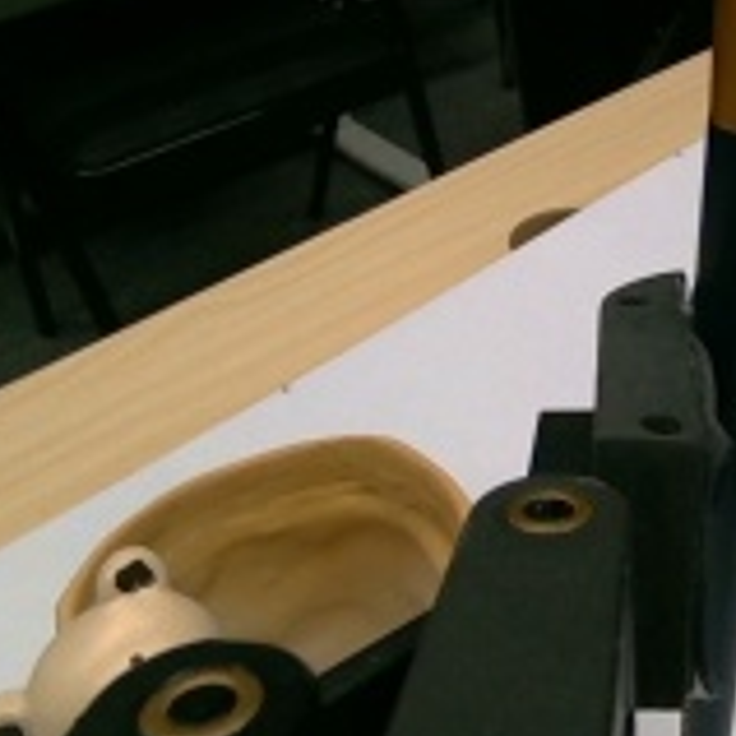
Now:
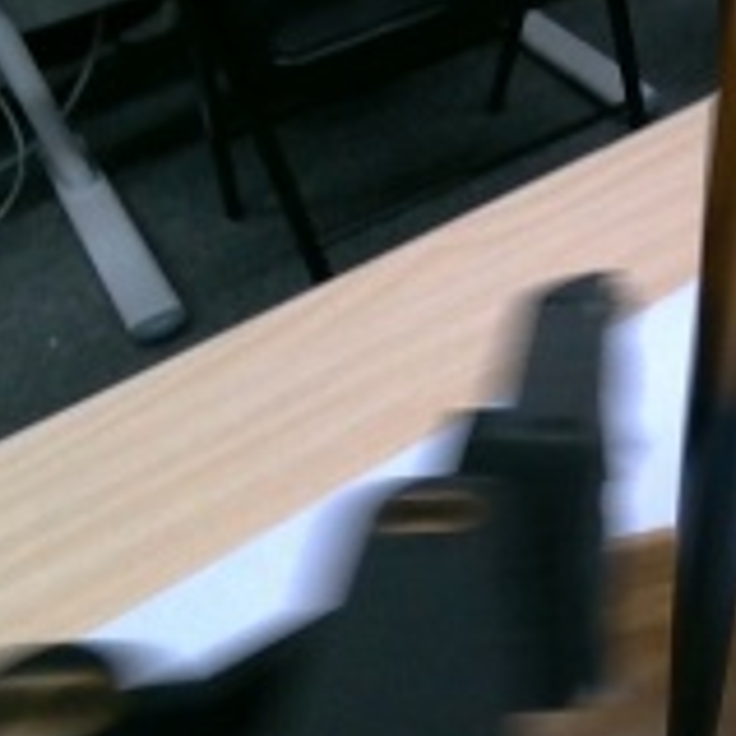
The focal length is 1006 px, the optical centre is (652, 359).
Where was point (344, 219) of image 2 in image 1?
hidden
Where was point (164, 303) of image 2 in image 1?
out of view
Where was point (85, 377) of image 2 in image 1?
out of view
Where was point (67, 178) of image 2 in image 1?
out of view
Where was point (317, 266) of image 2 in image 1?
hidden
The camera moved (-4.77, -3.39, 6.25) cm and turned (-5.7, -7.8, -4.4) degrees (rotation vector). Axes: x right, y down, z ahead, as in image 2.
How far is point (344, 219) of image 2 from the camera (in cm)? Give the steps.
Same point in image 1: hidden, so can't triangulate
Depth ≈ 137.3 cm
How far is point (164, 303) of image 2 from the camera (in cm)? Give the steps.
Same point in image 1: out of view, so can't triangulate
Depth ≈ 122.6 cm
